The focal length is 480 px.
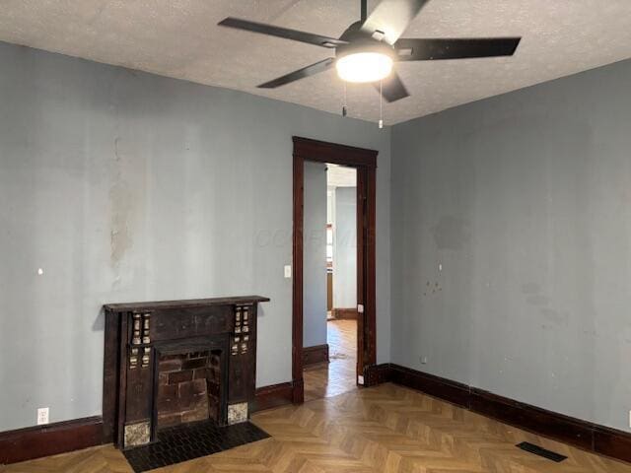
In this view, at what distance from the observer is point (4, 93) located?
9.88 ft

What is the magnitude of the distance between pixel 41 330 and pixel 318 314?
3.20m

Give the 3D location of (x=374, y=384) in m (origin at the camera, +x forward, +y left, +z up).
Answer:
(4.77, -0.58, -1.47)

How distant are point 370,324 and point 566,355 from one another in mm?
1820

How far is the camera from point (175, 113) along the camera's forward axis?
12.0 feet

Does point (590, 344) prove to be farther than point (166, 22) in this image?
Yes

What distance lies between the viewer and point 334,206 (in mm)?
9188

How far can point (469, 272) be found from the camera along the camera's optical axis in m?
4.21

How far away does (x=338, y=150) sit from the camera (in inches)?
179

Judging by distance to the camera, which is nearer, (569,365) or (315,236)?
(569,365)

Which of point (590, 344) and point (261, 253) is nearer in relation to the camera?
point (590, 344)

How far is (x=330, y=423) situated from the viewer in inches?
149

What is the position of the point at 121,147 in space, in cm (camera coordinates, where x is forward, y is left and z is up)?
(342, 137, 63)

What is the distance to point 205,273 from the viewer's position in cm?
376

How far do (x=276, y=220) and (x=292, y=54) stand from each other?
146 cm

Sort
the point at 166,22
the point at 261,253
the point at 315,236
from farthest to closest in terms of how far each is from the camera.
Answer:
the point at 315,236, the point at 261,253, the point at 166,22

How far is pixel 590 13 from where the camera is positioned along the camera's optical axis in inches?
101

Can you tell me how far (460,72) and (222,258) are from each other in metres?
2.28

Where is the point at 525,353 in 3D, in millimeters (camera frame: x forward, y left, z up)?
(3766, -1643, -912)

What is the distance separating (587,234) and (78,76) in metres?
3.69

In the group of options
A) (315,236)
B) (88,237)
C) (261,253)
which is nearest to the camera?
(88,237)

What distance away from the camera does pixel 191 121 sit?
3.73 m

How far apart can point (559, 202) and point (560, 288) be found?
635mm
